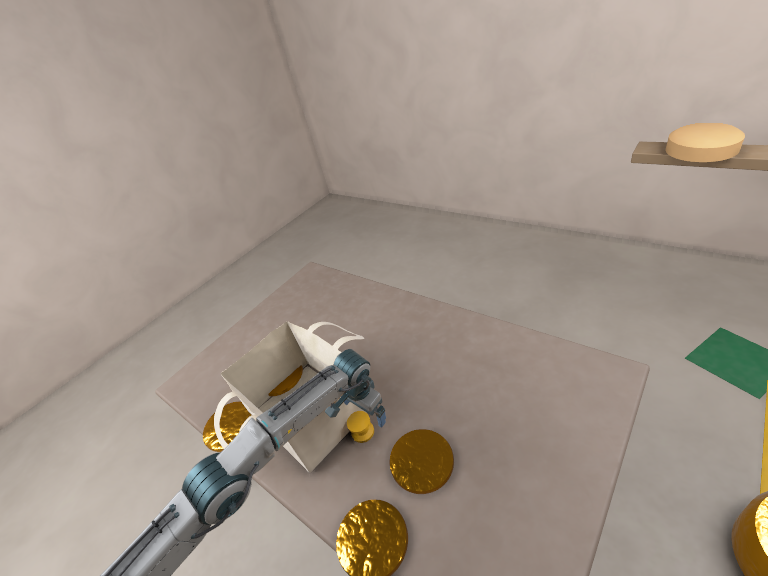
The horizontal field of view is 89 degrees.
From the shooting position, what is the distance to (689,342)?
6.813 ft

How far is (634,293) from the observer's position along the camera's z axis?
2.415 m

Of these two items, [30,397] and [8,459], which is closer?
[8,459]

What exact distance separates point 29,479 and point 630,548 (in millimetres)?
3125

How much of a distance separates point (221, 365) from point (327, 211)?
9.362ft

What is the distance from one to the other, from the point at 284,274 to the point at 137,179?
51.05 inches

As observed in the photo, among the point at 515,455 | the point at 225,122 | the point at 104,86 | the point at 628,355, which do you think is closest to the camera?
the point at 515,455

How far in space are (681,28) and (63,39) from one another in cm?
354.3

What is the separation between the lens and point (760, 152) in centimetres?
160.2

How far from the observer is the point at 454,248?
3175 millimetres

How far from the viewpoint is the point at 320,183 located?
14.366 feet

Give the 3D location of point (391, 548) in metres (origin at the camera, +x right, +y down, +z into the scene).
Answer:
(0.018, 0.619, 0.930)

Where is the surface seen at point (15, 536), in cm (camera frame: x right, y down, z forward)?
(-191.9, 129.4, 203.7)

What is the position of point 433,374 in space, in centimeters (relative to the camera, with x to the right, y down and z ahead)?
(16.5, 28.9, 130.7)

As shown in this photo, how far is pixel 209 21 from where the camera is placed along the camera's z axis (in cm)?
306.5

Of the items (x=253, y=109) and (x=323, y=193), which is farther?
(x=323, y=193)

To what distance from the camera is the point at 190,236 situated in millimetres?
3368

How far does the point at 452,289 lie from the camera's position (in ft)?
9.179

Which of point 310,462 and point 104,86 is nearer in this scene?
point 310,462

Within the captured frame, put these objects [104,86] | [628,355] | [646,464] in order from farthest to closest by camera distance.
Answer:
[104,86]
[628,355]
[646,464]

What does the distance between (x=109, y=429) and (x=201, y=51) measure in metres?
2.832

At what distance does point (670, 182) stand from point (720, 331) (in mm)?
957

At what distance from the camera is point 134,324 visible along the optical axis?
10.446 ft
